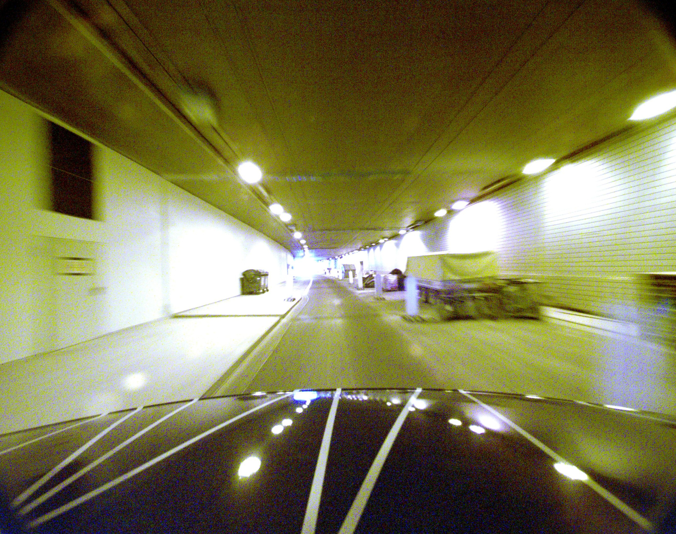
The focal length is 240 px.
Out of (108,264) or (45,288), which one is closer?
(45,288)

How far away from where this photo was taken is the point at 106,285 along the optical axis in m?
5.35

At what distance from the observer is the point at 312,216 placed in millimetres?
12440

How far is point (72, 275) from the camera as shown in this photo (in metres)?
4.63

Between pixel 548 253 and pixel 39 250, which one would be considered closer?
pixel 39 250

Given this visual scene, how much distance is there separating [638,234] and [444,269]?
4.06m

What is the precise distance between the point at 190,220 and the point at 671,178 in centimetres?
1254

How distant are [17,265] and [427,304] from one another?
10334mm

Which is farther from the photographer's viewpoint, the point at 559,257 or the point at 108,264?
the point at 559,257

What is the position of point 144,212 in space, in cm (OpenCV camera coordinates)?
(-531, -156, 647)

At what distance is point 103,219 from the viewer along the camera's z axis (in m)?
5.29

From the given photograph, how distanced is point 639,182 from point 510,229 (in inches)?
147

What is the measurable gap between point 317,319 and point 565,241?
765 cm

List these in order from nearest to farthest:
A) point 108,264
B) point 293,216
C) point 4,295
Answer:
point 4,295, point 108,264, point 293,216

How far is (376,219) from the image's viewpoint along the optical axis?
552 inches

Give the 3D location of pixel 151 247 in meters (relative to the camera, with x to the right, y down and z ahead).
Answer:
(-5.32, -0.62, 6.73)

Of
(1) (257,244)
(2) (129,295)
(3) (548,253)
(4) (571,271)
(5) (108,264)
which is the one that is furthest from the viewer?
(1) (257,244)

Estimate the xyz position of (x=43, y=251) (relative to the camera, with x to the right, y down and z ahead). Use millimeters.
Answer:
(-5183, -312, 4164)

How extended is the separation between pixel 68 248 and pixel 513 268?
12.3m

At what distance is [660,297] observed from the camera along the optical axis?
408cm

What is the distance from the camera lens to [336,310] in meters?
9.25

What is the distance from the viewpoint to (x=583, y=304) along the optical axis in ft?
20.4

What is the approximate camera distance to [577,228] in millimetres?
6406
